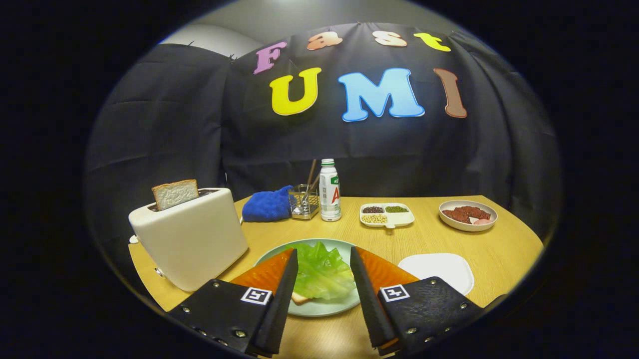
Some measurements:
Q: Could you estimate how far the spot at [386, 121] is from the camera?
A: 56.8 centimetres
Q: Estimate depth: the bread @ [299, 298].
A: 16.4 centimetres
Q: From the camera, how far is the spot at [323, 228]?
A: 42.7 centimetres
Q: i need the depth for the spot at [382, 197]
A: 62.5 centimetres
